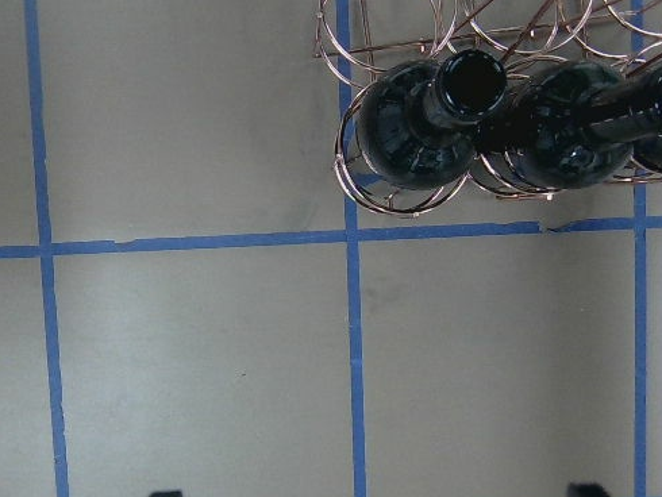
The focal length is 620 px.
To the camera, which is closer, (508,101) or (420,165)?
(420,165)

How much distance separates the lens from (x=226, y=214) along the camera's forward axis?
1.642 feet

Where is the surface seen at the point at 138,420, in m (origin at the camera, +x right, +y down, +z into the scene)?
(-0.157, 0.140, 0.505)

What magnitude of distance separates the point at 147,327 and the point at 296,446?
155 millimetres

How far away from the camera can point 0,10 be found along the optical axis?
48.7 cm

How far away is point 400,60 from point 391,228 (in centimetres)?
13.4

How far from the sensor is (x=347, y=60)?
1.629 feet

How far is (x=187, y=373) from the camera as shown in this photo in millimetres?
505

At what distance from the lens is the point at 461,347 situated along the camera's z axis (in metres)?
0.51

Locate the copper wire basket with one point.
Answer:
(403,0)

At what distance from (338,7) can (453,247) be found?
212mm

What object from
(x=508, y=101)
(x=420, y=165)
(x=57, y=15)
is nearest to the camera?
(x=420, y=165)

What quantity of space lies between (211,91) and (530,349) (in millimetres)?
332

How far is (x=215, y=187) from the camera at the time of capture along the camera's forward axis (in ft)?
1.64

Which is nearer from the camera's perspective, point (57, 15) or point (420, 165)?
point (420, 165)

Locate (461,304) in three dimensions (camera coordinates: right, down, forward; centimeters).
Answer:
(10.7, 4.6, 51.0)

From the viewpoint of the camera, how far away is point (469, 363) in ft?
1.68

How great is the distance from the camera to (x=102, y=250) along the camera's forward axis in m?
0.50
